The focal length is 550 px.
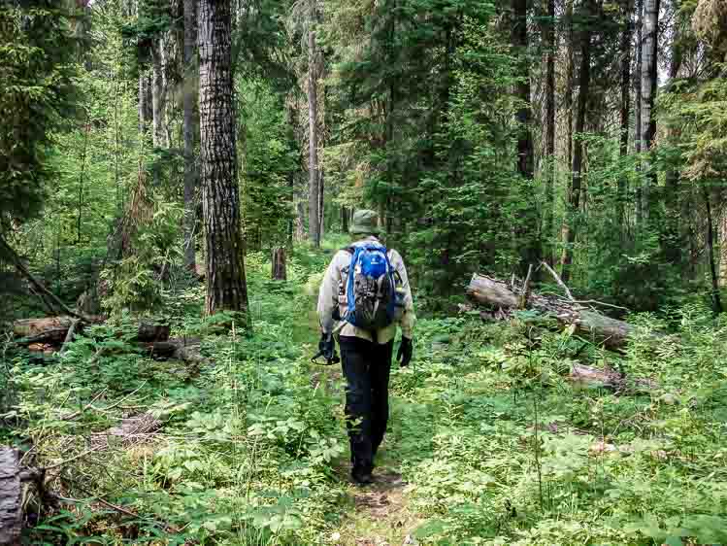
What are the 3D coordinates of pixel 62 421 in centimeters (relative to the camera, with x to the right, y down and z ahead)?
(-193, 95, 353)

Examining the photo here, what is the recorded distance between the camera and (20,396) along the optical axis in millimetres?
4826

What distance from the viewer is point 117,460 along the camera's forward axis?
380 cm

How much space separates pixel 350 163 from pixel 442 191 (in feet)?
28.1

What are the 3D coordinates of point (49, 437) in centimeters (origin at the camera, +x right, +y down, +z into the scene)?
(-203, 107, 356)

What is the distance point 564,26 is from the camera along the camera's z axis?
1618 cm

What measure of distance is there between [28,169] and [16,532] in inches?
316

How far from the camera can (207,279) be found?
7.76 meters

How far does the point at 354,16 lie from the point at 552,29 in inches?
239

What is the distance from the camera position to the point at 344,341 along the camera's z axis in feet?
16.0

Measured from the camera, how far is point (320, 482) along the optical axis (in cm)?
449

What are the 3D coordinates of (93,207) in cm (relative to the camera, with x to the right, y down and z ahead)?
(-813, -197, 1658)

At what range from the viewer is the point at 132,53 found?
16.0 m

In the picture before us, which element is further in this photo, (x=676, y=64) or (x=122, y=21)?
(x=122, y=21)

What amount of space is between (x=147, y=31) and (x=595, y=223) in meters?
12.7

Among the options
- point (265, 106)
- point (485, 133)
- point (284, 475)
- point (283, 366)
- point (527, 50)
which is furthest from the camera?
point (265, 106)

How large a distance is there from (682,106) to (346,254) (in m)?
7.95

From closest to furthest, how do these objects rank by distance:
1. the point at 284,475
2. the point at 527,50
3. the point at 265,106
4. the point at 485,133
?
the point at 284,475 < the point at 485,133 < the point at 527,50 < the point at 265,106

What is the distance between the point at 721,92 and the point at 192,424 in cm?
1003

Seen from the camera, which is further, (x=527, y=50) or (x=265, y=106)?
(x=265, y=106)

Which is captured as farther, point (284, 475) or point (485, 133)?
point (485, 133)

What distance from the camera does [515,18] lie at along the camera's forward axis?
14.6 m

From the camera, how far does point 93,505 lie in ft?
10.9
